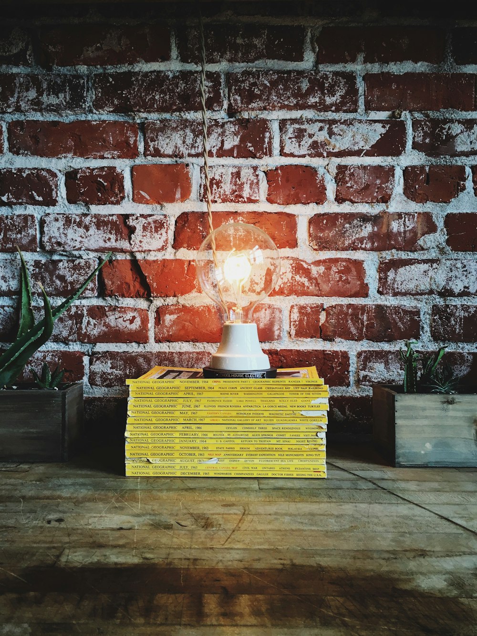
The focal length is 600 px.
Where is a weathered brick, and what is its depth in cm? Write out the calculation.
Pixel: (103, 44)
Edge pixels: (39, 46), (169, 43)
Size in pixels = sqrt((169 - 39)**2 + (46 - 43)**2) = 130 px
Actual size ~ 20.0 cm
Depth = focal length * actual size / size in pixels = 600 * 20.0 / 130 = 92.3 cm
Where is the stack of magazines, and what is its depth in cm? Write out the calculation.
Pixel: (226, 425)
Edge pixels: (127, 425), (326, 425)
Size in pixels = 326 - 127 = 199 px
Actual size ~ 25.3 cm
Depth = focal length * actual size / size in pixels = 600 * 25.3 / 199 = 76.3 cm
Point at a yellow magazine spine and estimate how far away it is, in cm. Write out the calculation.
Pixel: (236, 447)
Edge pixels: (126, 441), (324, 447)
Size in pixels = sqrt((324 - 126)**2 + (447 - 441)**2) = 198 px
Actual size ~ 25.3 cm
Depth = focal length * actual size / size in pixels = 600 * 25.3 / 198 = 76.7 cm
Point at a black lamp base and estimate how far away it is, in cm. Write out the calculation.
Pixel: (239, 373)
Edge pixels: (203, 372), (276, 374)
Size in pixels = sqrt((276 - 203)**2 + (374 - 372)**2) = 73 px
Actual size ~ 9.8 cm
Depth = focal length * actual size / size in pixels = 600 * 9.8 / 73 = 80.5 cm
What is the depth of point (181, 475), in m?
0.760
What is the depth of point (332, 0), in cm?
90.1
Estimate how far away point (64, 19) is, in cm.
91.7
